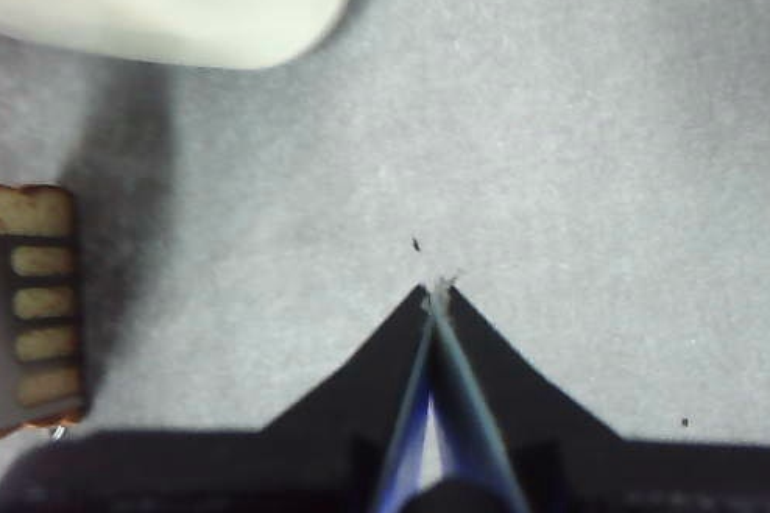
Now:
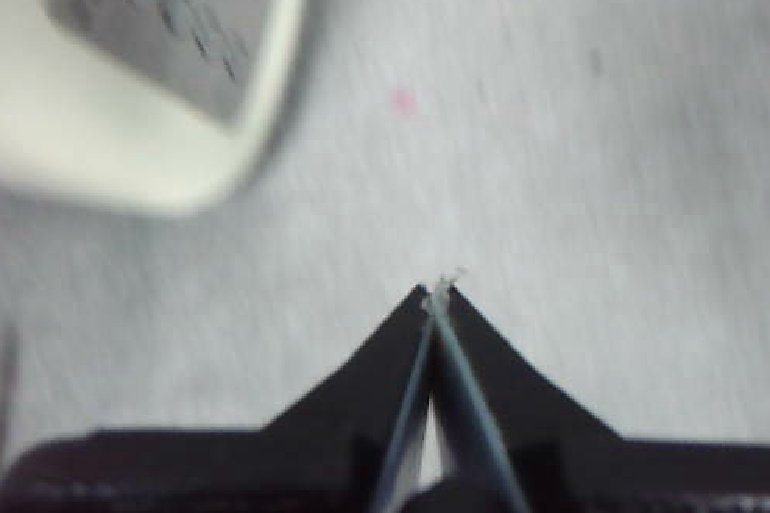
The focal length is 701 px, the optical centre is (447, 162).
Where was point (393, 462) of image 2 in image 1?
on the gripper
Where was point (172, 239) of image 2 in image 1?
[261, 97]
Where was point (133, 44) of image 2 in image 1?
out of view
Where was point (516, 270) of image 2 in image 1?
[608, 123]
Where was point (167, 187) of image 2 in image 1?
[252, 38]
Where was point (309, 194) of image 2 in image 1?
[392, 49]
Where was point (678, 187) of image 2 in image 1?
out of view
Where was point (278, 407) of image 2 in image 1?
[369, 257]
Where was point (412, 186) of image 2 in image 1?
[498, 38]
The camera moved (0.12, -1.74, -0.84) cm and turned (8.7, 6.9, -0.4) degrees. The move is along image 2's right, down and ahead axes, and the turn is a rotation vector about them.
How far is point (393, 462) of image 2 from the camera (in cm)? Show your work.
In image 1: it moves with the camera, so can't triangulate
Depth ≈ 8.2 cm
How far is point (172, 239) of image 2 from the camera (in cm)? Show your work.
In image 1: (261, 97)
Lens distortion: small
Without the rotation = (261, 97) rotated by (-8.7, -6.9, 0.4) degrees = (168, 202)
Shift in y = 202 − 239 = -37 px
Pixels from centre = 202 − 162 = 40 px
Depth = (focal length × move down − pixels from centre × move ahead) ÷ shift = (701 × (-1.74) − 40 × (-0.84)) ÷ (-37) = (-1219.74 − (-33.6)) ÷ (-37) = -1186.14 ÷ (-37) = 32.1 cm
